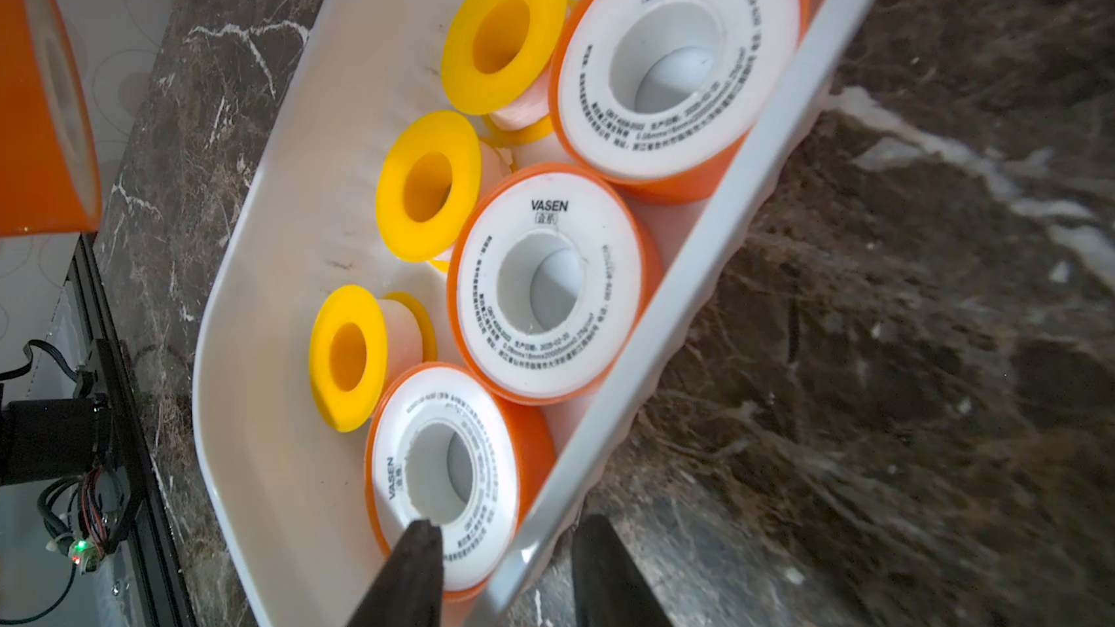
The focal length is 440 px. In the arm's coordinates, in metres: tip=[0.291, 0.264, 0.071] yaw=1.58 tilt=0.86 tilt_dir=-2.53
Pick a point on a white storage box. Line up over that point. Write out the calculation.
White storage box: at (283, 469)
Going straight down, the gripper lands at: (509, 539)
Offset right in the picture ≈ -0.122 m
Offset up in the picture ≈ -0.002 m
Picture right, in the arm's axes = (cos(yaw), sin(yaw)) = (cos(1.58), sin(1.58)) = (-0.009, 1.000)
Picture up, in the arm's axes = (-sin(yaw), cos(yaw)) = (-1.000, -0.009)
Move = offset right × picture right + offset up × picture up = -0.122 × (-0.009, 1.000) + (-0.002) × (-1.000, -0.009) = (0.003, -0.122) m
Goal = tip + move = (0.291, 0.264) + (0.003, -0.122) = (0.294, 0.142) m
Distance to move = √(0.003² + (-0.122)²) = 0.122 m
Lined up already (within 0.02 m)? 0.122 ≥ 0.02, so no
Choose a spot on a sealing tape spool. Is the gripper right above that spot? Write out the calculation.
Sealing tape spool: at (685, 31)
Going straight down, the gripper lands at: (509, 539)
Offset right in the picture ≈ 0.037 m
Offset up in the picture ≈ 0.127 m
Picture right, in the arm's axes = (cos(yaw), sin(yaw)) = (cos(1.58), sin(1.58)) = (-0.009, 1.000)
Picture up, in the arm's axes = (-sin(yaw), cos(yaw)) = (-1.000, -0.009)
Move = offset right × picture right + offset up × picture up = 0.037 × (-0.009, 1.000) + 0.127 × (-1.000, -0.009) = (-0.127, 0.036) m
Goal = tip + move = (0.291, 0.264) + (-0.127, 0.036) = (0.164, 0.300) m
Distance to move = √((-0.127)² + 0.036²) = 0.132 m
Lined up (within 0.02 m)? 0.132 ≥ 0.02, so no
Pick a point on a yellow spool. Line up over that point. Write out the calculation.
Yellow spool: at (371, 336)
Going straight down, the gripper lands at: (509, 539)
Offset right in the picture ≈ -0.090 m
Offset up in the picture ≈ 0.049 m
Picture right, in the arm's axes = (cos(yaw), sin(yaw)) = (cos(1.58), sin(1.58)) = (-0.009, 1.000)
Picture up, in the arm's axes = (-sin(yaw), cos(yaw)) = (-1.000, -0.009)
Move = offset right × picture right + offset up × picture up = -0.090 × (-0.009, 1.000) + 0.049 × (-1.000, -0.009) = (-0.048, -0.090) m
Goal = tip + move = (0.291, 0.264) + (-0.048, -0.090) = (0.243, 0.174) m
Distance to move = √((-0.048)² + (-0.090)²) = 0.102 m
Lined up already (within 0.02 m)? 0.102 ≥ 0.02, so no
